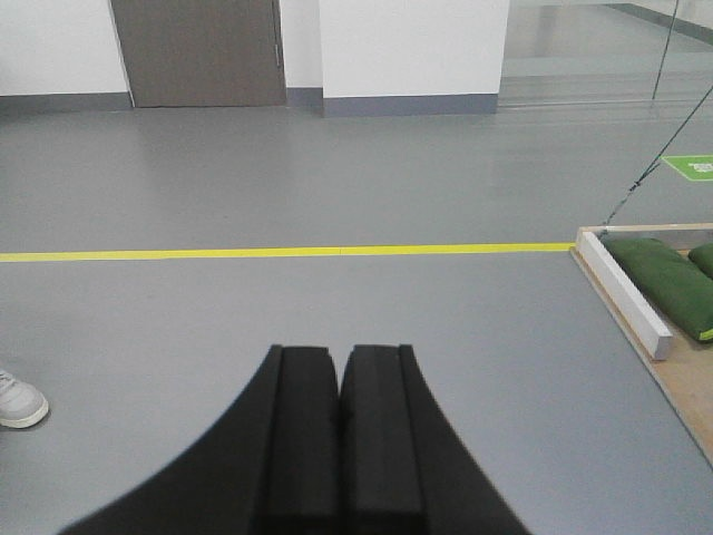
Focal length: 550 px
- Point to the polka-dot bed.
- I can't find the polka-dot bed in this picture.
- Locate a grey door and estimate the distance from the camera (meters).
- [202, 50], 3.12 m
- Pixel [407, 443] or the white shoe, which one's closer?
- It looks like pixel [407, 443] is nearer.
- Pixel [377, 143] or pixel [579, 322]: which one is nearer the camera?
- Pixel [579, 322] is closer.
